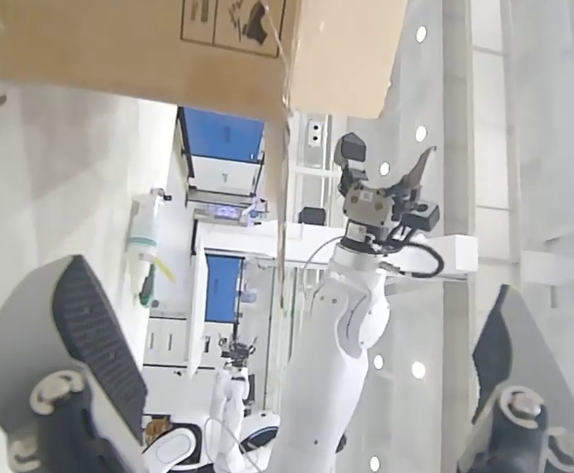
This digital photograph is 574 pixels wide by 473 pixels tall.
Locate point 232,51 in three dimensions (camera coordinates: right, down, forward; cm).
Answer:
(-2.7, -9.3, 21.2)

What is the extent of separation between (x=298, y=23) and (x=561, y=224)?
24.130 ft

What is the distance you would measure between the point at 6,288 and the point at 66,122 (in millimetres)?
146

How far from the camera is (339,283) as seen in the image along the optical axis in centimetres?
55.4

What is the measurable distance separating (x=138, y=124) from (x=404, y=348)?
7495 mm

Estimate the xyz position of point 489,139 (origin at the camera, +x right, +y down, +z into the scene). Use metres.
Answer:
(3.526, -1.688, 7.129)

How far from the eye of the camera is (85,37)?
0.20 metres

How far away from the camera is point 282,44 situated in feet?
0.70

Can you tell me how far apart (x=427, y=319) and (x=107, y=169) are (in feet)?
25.16

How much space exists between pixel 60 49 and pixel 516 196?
8.05m

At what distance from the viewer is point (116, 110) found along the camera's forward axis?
46.6cm

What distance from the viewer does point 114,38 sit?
0.20 meters

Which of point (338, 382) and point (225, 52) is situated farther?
point (338, 382)

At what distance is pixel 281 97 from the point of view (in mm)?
223

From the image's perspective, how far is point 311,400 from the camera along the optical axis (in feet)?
1.77

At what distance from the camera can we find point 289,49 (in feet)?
0.70

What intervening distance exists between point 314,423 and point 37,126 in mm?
467

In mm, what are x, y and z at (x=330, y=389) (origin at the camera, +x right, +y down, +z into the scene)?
(59, 207, 536)

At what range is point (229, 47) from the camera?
0.691ft
